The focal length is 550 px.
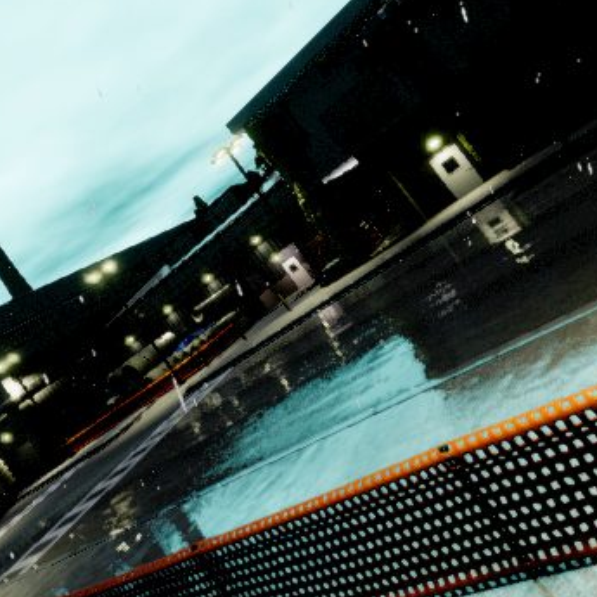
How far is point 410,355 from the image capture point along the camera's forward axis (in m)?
11.8

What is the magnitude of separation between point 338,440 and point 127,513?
9.47 metres

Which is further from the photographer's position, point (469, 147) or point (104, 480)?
point (469, 147)

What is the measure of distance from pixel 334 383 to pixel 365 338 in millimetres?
2455

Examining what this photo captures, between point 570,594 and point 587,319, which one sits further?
point 587,319

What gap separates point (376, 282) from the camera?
23.4m

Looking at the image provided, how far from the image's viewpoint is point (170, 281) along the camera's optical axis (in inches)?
1915

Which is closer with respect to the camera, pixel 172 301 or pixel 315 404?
pixel 315 404

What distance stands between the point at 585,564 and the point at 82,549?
13445 millimetres

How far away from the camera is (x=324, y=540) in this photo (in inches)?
202

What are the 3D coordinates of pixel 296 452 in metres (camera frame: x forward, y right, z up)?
(10.27, -0.07, -2.69)

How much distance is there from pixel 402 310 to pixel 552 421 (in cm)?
1213

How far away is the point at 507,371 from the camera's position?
25.0ft

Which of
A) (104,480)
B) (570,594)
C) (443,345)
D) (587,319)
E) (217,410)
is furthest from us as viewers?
(104,480)

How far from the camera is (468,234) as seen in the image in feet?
64.1

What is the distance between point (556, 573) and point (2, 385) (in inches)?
2031

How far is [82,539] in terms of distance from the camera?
17034 millimetres

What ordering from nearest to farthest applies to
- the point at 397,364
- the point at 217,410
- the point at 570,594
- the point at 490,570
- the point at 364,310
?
the point at 570,594 < the point at 490,570 < the point at 397,364 < the point at 364,310 < the point at 217,410

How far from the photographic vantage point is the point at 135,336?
5262cm

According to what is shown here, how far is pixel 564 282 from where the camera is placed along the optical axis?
9.81m

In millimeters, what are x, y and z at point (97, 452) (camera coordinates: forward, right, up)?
(37780, -13651, -10197)

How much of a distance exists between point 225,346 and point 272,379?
21.2 metres

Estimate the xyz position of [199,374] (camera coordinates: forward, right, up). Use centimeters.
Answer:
(3769, -677, -495)
